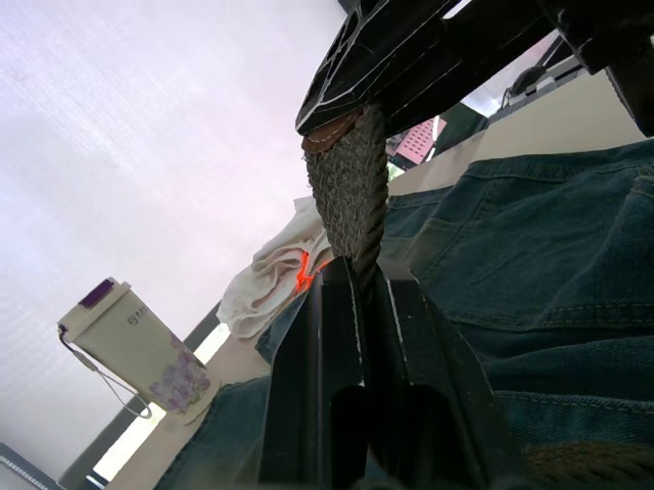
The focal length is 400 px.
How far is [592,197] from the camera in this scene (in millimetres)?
273

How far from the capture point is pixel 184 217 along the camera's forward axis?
2.858 feet

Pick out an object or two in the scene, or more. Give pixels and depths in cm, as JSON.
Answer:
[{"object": "braided strap", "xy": [348, 185], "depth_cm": 10.5}]

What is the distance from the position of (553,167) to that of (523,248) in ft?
0.296

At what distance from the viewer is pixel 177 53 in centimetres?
93.2

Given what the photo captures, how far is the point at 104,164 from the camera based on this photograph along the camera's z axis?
81.8 centimetres

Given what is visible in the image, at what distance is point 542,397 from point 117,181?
858 millimetres

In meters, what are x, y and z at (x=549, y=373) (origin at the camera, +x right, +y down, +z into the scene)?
(0.101, 0.058, 0.180)

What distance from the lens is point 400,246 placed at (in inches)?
17.11

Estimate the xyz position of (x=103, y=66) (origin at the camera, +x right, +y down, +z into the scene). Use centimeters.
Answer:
(-47.8, -38.3, 85.4)

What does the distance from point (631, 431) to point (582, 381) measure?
2.8 cm

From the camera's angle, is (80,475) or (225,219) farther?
(225,219)

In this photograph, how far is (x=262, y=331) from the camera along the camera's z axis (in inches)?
21.39

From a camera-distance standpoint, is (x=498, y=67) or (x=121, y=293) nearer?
(x=498, y=67)

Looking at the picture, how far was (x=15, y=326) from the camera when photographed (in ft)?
2.169

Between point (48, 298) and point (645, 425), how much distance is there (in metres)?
0.817

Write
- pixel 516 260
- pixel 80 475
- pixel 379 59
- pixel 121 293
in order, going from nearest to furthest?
pixel 379 59 → pixel 516 260 → pixel 121 293 → pixel 80 475

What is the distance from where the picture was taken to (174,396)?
45.2cm
